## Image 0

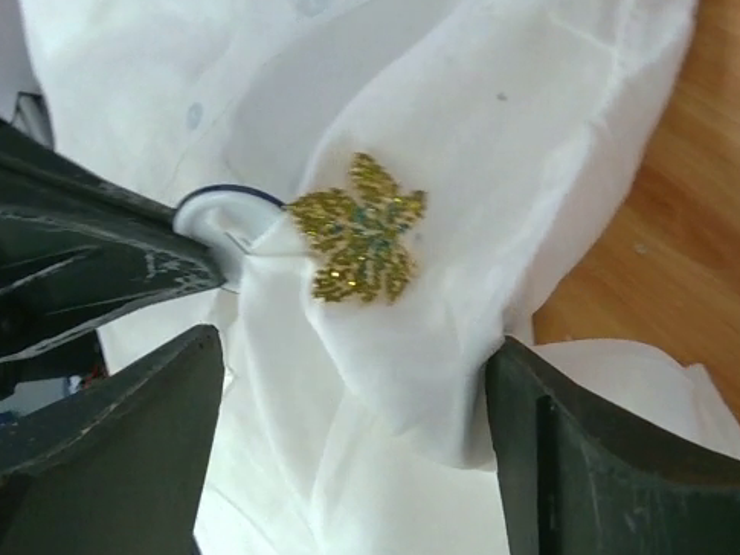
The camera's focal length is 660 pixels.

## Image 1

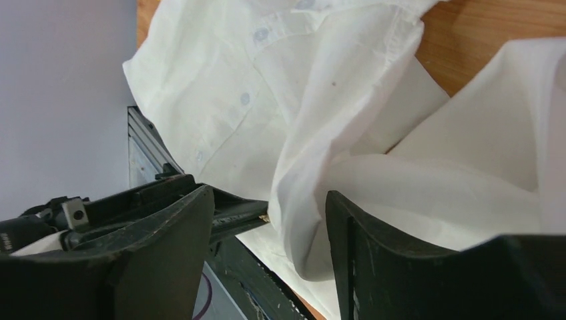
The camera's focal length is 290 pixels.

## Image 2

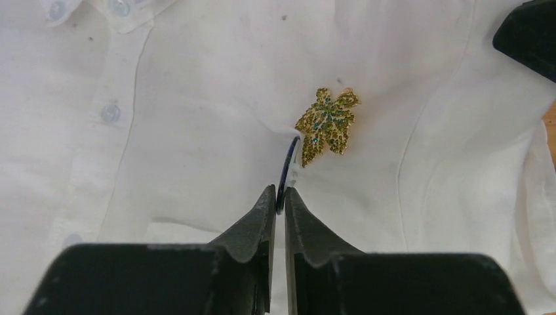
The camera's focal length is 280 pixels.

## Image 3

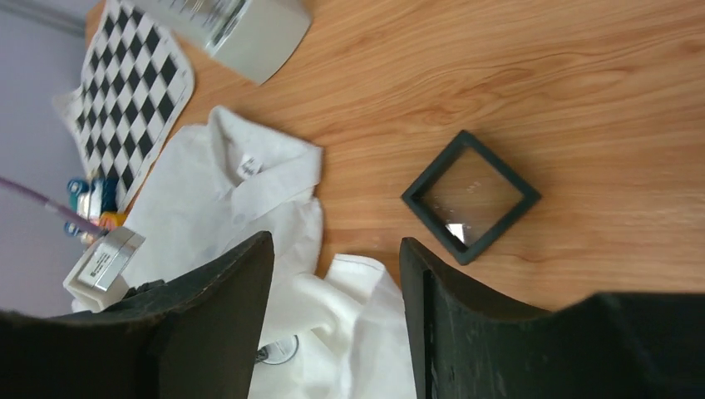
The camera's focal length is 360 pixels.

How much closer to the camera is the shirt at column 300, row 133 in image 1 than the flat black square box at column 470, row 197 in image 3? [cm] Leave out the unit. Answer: 9.6
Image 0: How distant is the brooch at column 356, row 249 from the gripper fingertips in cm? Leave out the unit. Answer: 3.1
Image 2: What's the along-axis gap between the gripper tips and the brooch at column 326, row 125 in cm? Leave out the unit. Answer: 4.5
